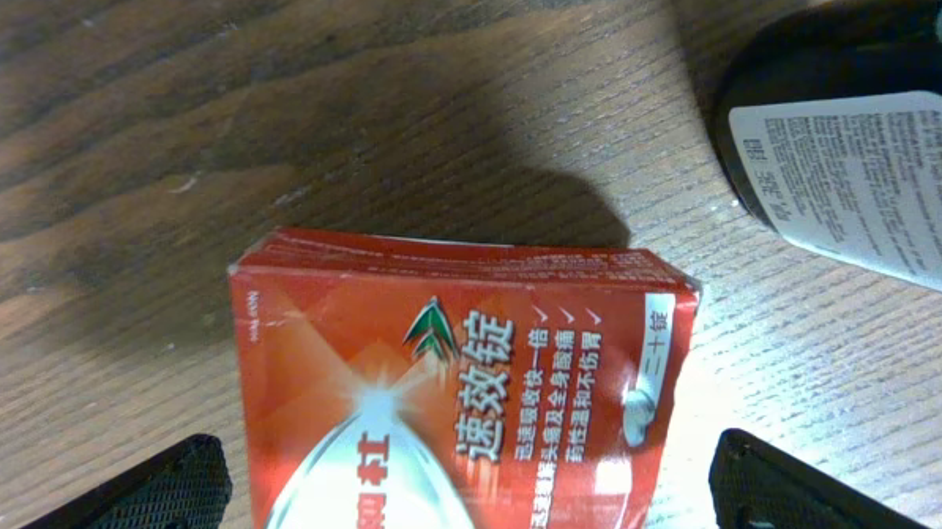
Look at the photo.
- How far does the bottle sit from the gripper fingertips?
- Approximately 8.6 cm.
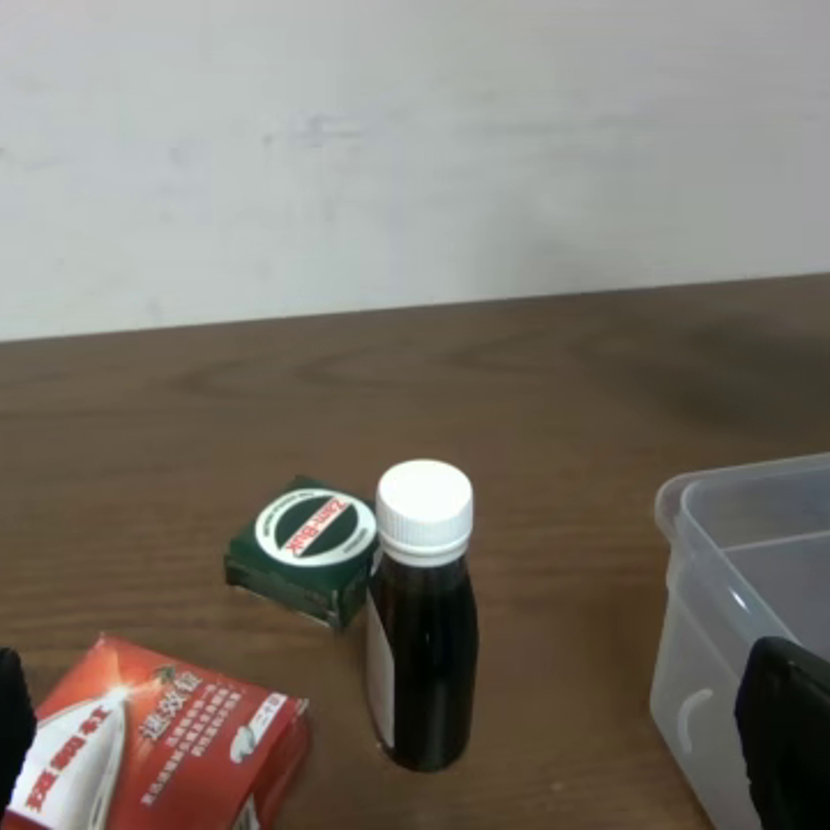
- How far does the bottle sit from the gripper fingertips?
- Approximately 14.1 cm.
